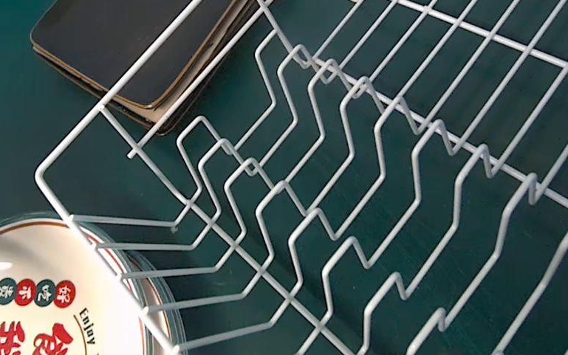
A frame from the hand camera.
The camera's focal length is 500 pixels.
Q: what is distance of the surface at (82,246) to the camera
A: 37 cm
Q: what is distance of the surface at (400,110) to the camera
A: 37 cm
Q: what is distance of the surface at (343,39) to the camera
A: 42 cm
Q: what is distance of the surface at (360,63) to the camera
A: 40 cm
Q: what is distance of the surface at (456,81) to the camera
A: 37 cm
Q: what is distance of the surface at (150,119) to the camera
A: 41 cm
